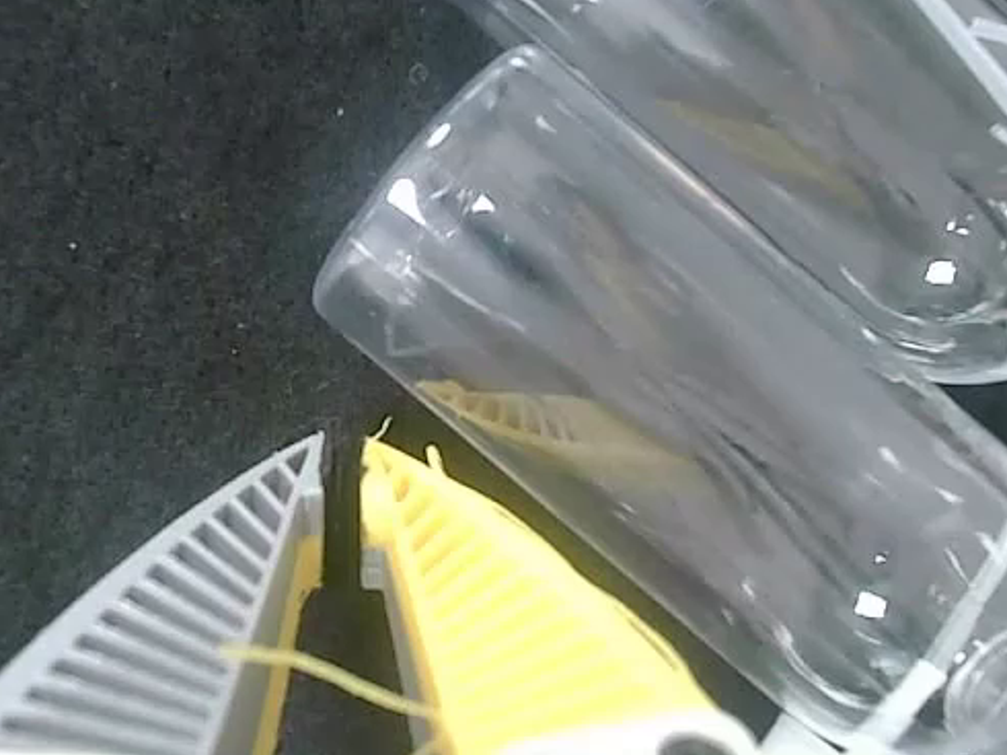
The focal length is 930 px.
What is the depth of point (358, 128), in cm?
14.2
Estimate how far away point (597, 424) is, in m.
0.132
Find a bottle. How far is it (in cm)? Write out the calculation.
Location: (543, 274)
Edge pixels: (635, 577), (852, 321)
Size in the image = √((852 − 635)² + (577 − 321)²) = 336 px
True size ≈ 4.7 cm
Depth = focal length × true size / size in the image = 930 × 4.7 / 336 = 13.0 cm
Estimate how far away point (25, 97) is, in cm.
14.1
